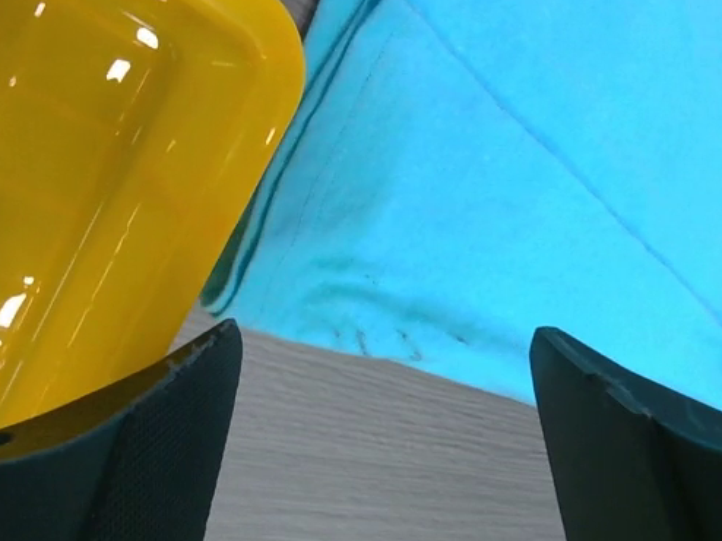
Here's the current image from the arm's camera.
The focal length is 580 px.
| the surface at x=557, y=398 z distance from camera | 122 millimeters. |
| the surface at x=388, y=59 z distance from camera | 199 millimeters. |
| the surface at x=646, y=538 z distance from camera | 80 millimeters. |
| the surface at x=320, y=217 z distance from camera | 208 millimeters. |
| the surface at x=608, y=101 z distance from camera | 255 millimeters. |
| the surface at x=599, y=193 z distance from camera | 274 millimeters. |
